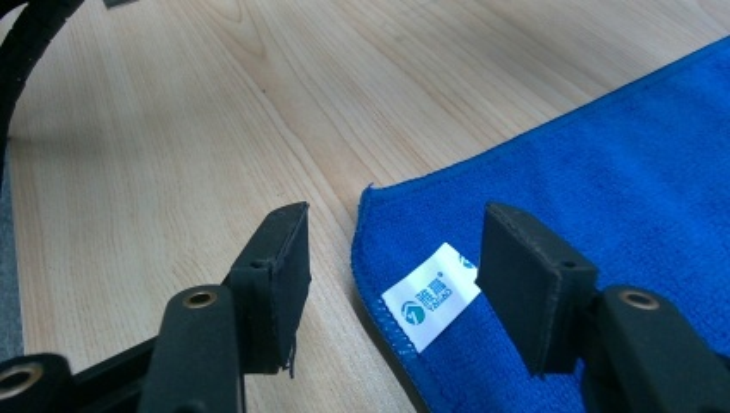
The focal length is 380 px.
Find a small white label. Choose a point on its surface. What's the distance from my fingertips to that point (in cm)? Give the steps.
Where the fingertips would meet: at (393, 228), depth ≈ 11.2 cm
Small white label: at (429, 296), depth ≈ 12.8 cm
Ahead = object depth - fingertip depth = 12.8 - 11.2 = 1.6 cm
Right of the fingertips ≈ 1.4 cm
Down from the fingertips ≈ 2.5 cm
Straight-line distance = sqrt(ahead^2 + right^2 + down^2) = sqrt(1.6^2 + 1.4^2 + 2.5^2) = 3.3 cm
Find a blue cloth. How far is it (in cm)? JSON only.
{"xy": [617, 172], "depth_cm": 15.4}
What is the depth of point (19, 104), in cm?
19.1
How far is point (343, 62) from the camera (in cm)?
19.9
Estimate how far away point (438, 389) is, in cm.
11.3
